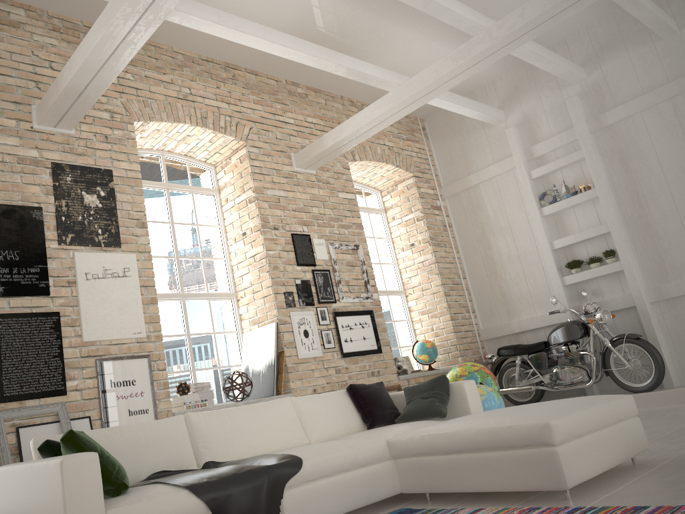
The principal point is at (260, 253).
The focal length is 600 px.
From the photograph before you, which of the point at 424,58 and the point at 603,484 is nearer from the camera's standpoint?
the point at 603,484

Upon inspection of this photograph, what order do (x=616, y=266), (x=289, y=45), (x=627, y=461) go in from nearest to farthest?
(x=627, y=461), (x=289, y=45), (x=616, y=266)

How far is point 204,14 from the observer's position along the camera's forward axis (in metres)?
5.28

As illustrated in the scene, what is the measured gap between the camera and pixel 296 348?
6432 millimetres

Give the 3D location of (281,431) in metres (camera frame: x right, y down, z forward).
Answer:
(0.15, 1.26, 4.23)

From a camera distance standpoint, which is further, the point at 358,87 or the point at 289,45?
the point at 358,87

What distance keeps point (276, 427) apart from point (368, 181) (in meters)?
5.62

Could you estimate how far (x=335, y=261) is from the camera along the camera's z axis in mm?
7223

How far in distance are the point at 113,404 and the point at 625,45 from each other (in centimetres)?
735

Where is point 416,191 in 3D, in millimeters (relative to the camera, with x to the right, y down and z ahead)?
(2328, -937, 8895)

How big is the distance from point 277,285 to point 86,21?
132 inches

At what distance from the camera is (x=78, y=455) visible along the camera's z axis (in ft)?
8.56

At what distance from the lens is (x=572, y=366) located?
24.0 ft

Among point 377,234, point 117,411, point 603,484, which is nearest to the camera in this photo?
point 603,484

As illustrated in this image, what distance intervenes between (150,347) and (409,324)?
4777mm

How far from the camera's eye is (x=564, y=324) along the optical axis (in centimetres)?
741

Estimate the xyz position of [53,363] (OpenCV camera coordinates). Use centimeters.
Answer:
(-164, 87, 475)

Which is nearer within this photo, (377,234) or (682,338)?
(682,338)

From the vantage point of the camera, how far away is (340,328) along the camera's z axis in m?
6.94

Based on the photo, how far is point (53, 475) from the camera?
261cm

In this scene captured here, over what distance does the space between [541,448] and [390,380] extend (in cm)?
414

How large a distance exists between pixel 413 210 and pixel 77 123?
532cm

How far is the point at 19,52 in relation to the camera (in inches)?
215
